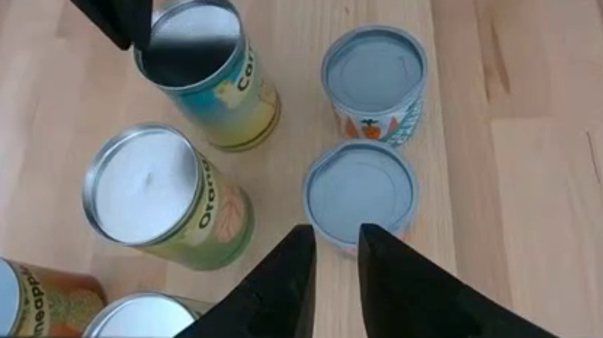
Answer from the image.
Q1. If the robot turns its camera a little to the left, does the tomato can at (3,298) move toward the middle of the view?
A1. yes

Q2. Would moving the pale-blue-topped can at (196,60) a bit to the left, as the camera sees it, bring it sideways closer to the tomato can at (3,298)?
A2. yes

Q3. Does the right half of the photo contain more or less of the pale-blue-topped can at (196,60) than the left half?
A3. less

